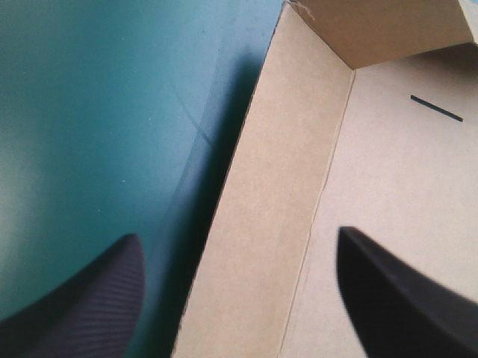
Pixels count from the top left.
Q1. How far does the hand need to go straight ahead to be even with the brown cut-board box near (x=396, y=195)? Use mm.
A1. 187 millimeters from the fingertips.

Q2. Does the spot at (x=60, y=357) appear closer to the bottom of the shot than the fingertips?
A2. Yes.

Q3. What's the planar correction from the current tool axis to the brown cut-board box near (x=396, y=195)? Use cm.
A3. The sideways and vertical offset from the gripper's axis to the brown cut-board box near (x=396, y=195) is 13.9 centimeters to the right and 7.0 centimeters down.

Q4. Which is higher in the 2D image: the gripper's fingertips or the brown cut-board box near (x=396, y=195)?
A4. In the 2D image, the brown cut-board box near (x=396, y=195) appears higher than the gripper's fingertips.

